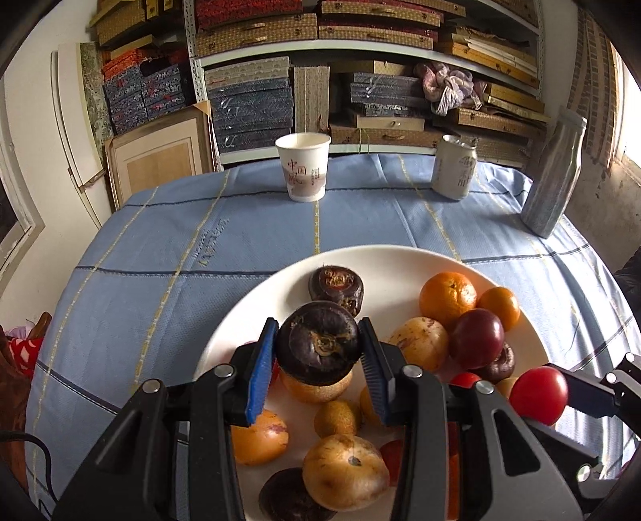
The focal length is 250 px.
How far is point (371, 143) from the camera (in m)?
1.061
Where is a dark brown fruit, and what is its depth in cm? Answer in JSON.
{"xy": [319, 351], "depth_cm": 10.2}
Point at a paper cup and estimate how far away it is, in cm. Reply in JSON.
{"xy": [303, 168], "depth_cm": 29.3}
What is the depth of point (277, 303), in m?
0.182
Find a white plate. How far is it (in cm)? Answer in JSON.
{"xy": [381, 253], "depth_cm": 20.6}
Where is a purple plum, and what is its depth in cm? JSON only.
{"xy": [477, 339], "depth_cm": 11.9}
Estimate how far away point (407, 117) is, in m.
0.977
